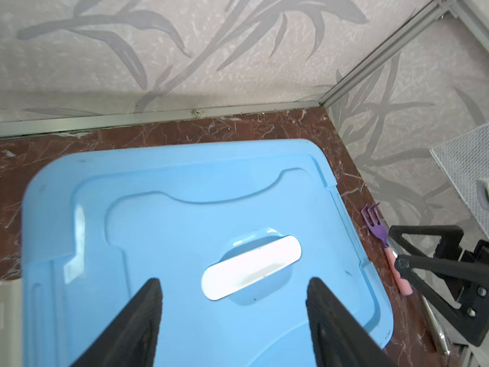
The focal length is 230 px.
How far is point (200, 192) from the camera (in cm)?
22.0
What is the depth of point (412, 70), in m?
0.606
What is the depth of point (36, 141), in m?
0.329
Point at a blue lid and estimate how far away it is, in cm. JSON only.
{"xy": [129, 216], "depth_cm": 18.2}
